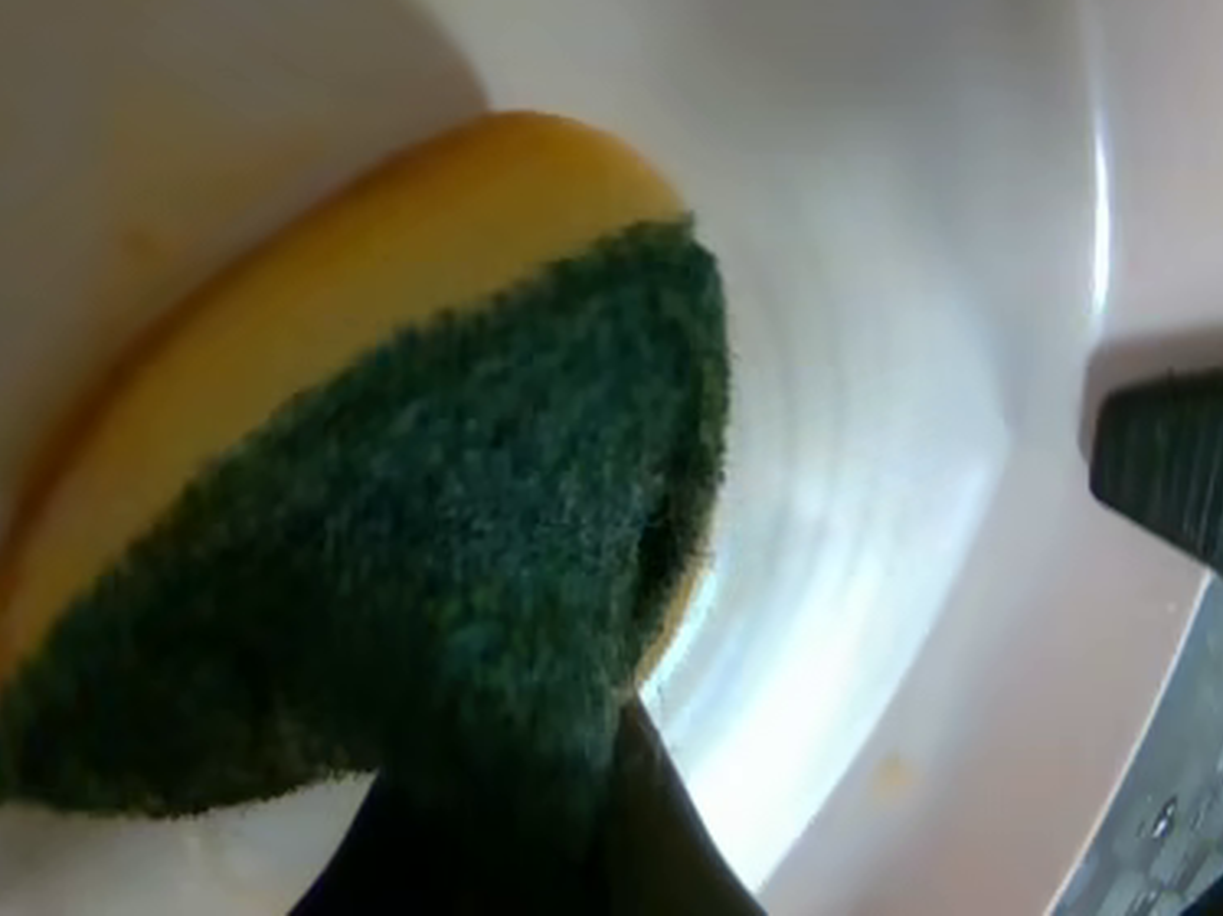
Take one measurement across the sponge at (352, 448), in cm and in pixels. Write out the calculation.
Real span ≈ 4.5 cm
Opposite edges: (337, 772), (366, 178)
Span in the image = √((366 − 337)² + (772 − 178)²) = 595 px
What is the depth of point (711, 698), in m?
0.125
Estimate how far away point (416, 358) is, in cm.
7.3
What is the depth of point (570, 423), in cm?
7.4
